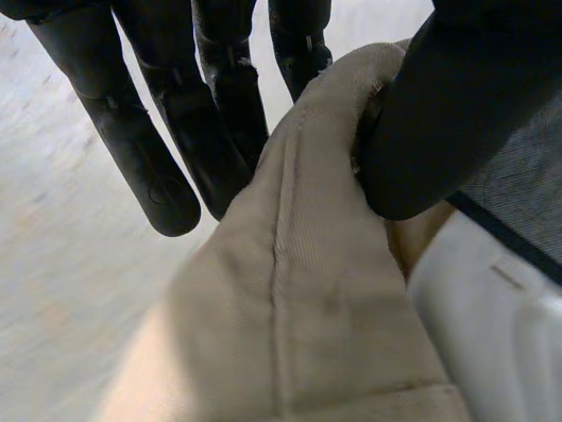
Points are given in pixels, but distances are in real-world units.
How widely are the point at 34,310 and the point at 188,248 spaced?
0.206 meters

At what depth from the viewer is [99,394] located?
1.604ft

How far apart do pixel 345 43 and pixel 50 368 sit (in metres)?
0.633

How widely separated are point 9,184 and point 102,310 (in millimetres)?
231

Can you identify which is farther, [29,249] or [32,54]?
[32,54]

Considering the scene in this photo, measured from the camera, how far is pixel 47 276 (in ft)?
1.765

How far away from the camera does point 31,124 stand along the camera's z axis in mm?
618

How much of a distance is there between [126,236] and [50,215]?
0.111 meters

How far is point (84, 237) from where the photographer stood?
55.9 centimetres

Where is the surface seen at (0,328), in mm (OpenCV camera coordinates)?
(-349, 147, 513)

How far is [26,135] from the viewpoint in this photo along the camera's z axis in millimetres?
611

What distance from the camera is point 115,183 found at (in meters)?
0.588

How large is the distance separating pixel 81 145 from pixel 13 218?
0.445ft

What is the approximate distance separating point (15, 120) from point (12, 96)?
4.5cm

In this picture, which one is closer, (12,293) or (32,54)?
(12,293)

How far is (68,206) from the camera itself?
0.574m

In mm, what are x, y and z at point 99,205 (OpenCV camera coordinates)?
(-250, -7, 576)

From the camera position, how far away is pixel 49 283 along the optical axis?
53.5cm

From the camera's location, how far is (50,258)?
547mm

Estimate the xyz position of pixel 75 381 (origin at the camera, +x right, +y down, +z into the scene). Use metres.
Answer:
(-0.247, 0.205, 0.494)

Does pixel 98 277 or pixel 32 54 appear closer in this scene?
pixel 98 277
